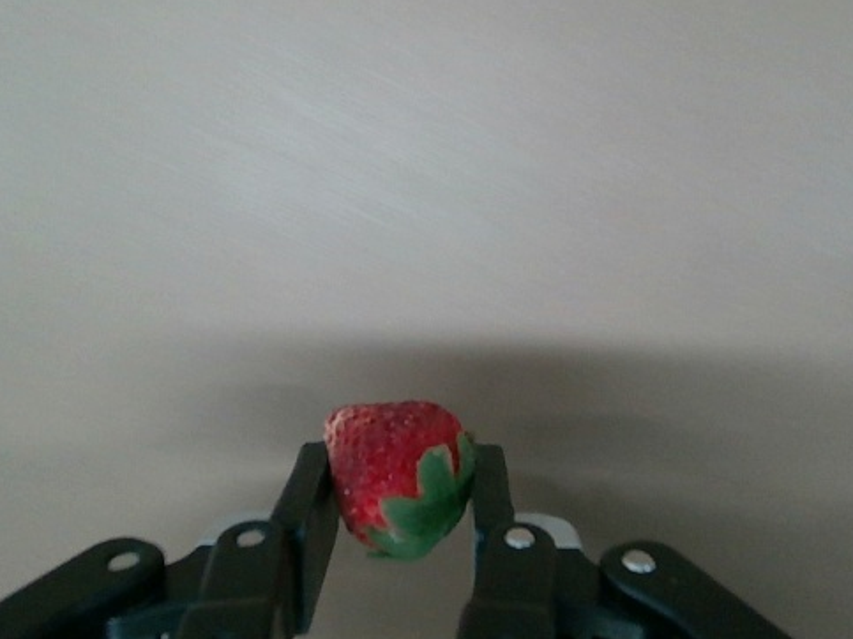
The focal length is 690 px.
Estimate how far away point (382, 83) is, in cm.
19.3
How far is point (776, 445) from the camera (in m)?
0.19
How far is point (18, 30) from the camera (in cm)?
19.6
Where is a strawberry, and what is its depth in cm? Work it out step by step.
Position in the image: (400, 456)
Edge pixels: (397, 403), (407, 558)
Apparent span = sqrt((407 - 397)^2 + (558 - 403)^2) = 155 px
Real span ≈ 3.0 cm
Distance = focal length * real span / apparent span = 690 * 3.0 / 155 = 13.4 cm
